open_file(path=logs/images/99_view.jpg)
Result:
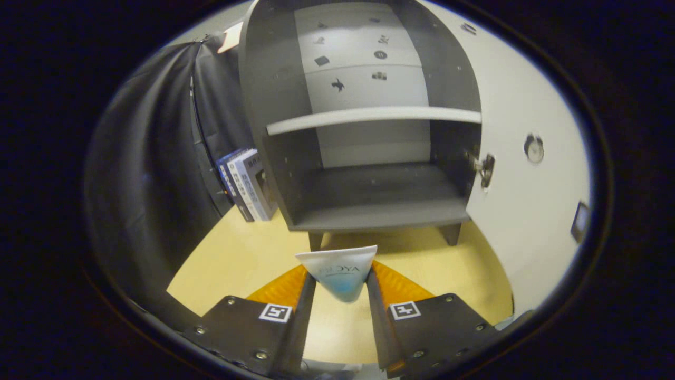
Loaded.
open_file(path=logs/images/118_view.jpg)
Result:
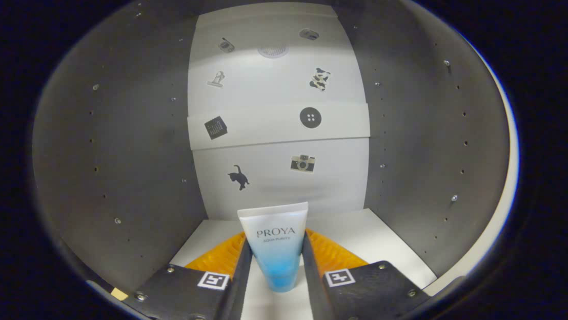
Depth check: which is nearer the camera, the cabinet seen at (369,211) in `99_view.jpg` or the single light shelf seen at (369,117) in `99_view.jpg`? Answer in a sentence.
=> Comparing how far the cabinet seen at (369,211) in `99_view.jpg` and the single light shelf seen at (369,117) in `99_view.jpg` are from the camera, the nearer is the single light shelf.
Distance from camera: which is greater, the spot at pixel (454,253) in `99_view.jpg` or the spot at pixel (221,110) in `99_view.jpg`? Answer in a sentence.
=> Between the spot at pixel (454,253) in `99_view.jpg` and the spot at pixel (221,110) in `99_view.jpg`, the greater distance from the camera belongs to the spot at pixel (221,110) in `99_view.jpg`.
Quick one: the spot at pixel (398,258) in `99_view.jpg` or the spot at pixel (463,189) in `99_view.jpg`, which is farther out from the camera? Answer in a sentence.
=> As for the spot at pixel (463,189) in `99_view.jpg` and the spot at pixel (398,258) in `99_view.jpg`, the farther away is the spot at pixel (398,258) in `99_view.jpg`.
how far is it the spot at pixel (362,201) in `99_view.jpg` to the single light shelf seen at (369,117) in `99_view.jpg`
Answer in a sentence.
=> A straight line from the spot at pixel (362,201) in `99_view.jpg` to the single light shelf seen at (369,117) in `99_view.jpg` would be 19.7 cm long.
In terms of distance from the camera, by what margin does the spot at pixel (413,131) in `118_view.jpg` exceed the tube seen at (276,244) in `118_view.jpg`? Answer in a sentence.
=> The spot at pixel (413,131) in `118_view.jpg` is farther from the camera than the tube seen at (276,244) in `118_view.jpg` by 6.3 cm.
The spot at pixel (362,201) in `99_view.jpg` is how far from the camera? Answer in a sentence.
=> The spot at pixel (362,201) in `99_view.jpg` sits 35.4 cm from the camera.
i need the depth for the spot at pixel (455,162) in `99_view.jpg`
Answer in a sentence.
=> Seen from the camera, the spot at pixel (455,162) in `99_view.jpg` lies at a depth of 31.3 cm.
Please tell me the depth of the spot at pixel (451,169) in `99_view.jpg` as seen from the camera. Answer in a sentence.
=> From where the picture was taken, the spot at pixel (451,169) in `99_view.jpg` is about 34.2 cm away.
